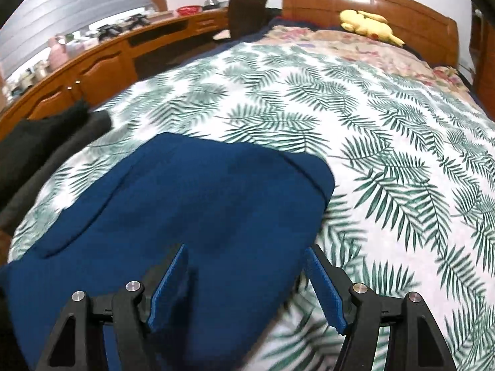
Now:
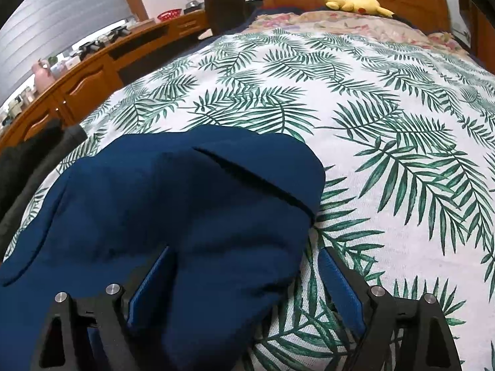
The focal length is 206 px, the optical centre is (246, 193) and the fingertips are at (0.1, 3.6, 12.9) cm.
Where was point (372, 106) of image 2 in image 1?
[370, 143]
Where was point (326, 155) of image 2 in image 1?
[335, 177]
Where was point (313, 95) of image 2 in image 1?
[327, 127]
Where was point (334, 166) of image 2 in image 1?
[339, 185]
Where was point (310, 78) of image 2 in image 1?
[324, 108]
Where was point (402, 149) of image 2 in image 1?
[386, 179]
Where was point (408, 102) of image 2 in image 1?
[399, 142]
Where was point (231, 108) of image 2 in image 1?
[262, 126]
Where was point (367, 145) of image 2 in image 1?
[362, 174]
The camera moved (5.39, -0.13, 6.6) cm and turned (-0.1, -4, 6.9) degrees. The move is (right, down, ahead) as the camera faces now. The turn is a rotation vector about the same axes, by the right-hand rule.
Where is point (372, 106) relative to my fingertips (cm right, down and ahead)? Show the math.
Same point in image 1: (370, 143)
Lens distortion: too large to triangulate
Depth ≈ 19.1 cm
Right of the camera ≈ 14.7 cm
Down from the camera ≈ -10.1 cm
From the fingertips = (right, down, depth) − fingertips = (14.7, -10.1, 19.1) − (0.1, 3.6, 12.9) = (14.6, -13.7, 6.2) cm
Would the fingertips close on that exact spot? no
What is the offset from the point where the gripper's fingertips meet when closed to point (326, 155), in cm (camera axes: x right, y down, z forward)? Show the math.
Same point in image 1: (335, 177)
Lens distortion: too large to triangulate
Depth ≈ 16.3 cm
Right of the camera ≈ 6.8 cm
Down from the camera ≈ -3.2 cm
From the fingertips = (right, down, depth) − fingertips = (6.8, -3.2, 16.3) − (0.1, 3.6, 12.9) = (6.7, -6.8, 3.4) cm
Would the fingertips close on that exact spot? no
